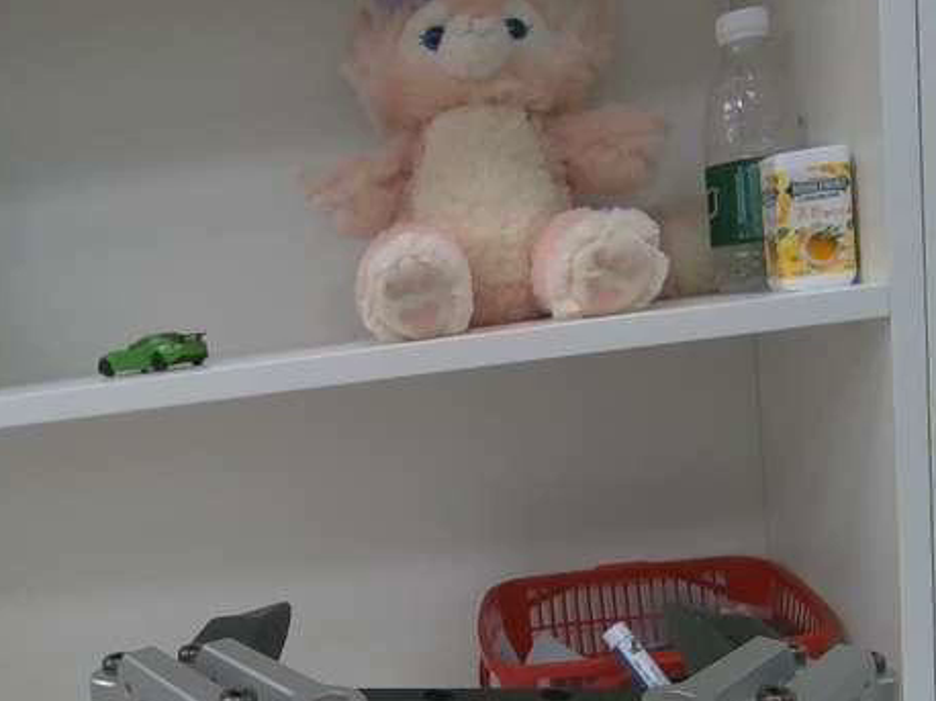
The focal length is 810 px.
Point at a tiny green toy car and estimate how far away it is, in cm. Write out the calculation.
Position in the image: (156, 352)
Edge pixels: (101, 359), (207, 346)
Apparent span = √((207 - 101)² + (359 - 346)²) = 107 px
Physical span ≈ 7.5 cm
Distance from the camera = focal length × physical span / apparent span = 810 × 7.5 / 107 = 56.8 cm
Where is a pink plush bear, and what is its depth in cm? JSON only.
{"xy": [473, 64], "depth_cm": 53.3}
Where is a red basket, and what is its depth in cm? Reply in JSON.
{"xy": [573, 608], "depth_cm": 71.5}
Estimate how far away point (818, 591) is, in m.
0.594
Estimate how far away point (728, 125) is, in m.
0.519
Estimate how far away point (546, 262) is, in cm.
48.6
